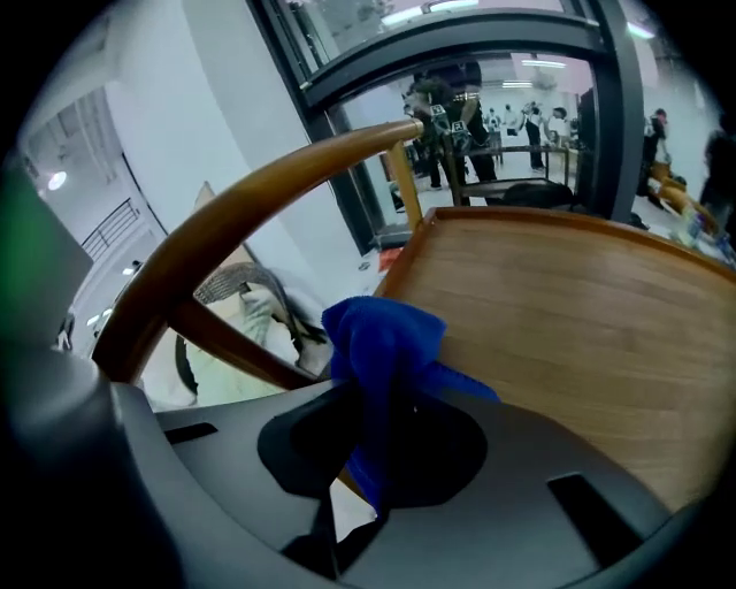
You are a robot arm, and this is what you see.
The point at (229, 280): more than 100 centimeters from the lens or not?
No
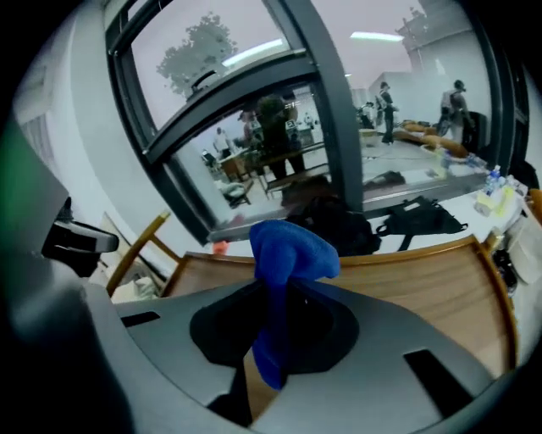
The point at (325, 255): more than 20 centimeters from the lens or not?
No
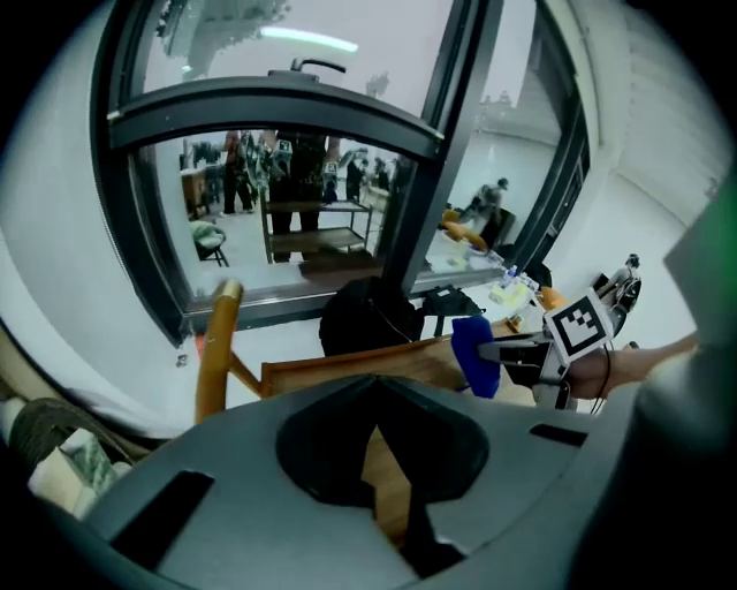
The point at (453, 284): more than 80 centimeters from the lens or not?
Yes
